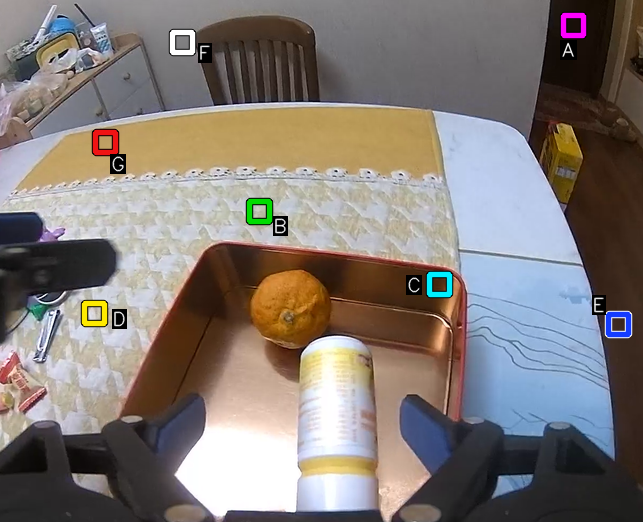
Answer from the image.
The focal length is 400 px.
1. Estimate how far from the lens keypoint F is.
That's 113 cm.
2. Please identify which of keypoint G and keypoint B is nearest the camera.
Keypoint B, it seems.
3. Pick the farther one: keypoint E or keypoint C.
Keypoint E is further.
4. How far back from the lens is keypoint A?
194 cm.
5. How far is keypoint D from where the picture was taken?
Maybe 33 cm.
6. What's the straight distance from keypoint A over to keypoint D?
~304 cm
